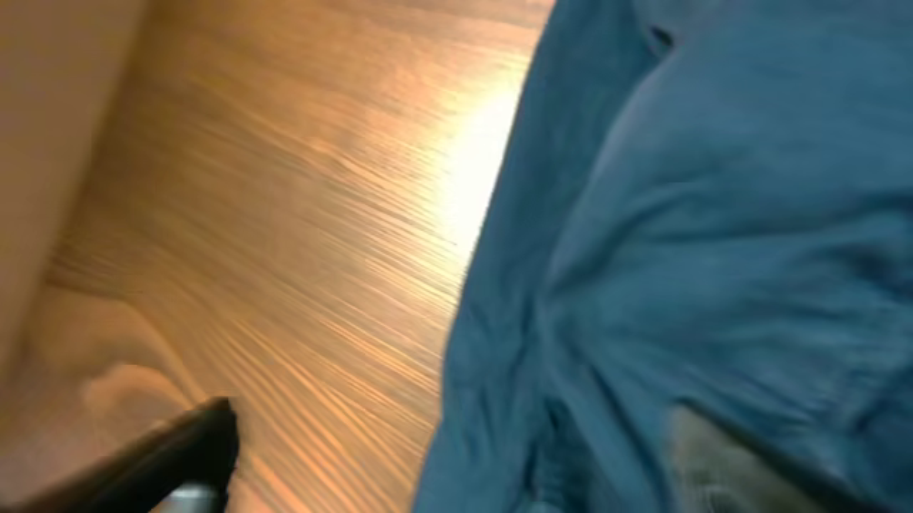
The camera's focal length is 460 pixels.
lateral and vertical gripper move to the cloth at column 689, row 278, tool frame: right by 10.8cm, down by 3.0cm
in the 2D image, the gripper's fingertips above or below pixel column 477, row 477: above
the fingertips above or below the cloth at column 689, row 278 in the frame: below
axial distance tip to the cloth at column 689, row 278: 11.6cm
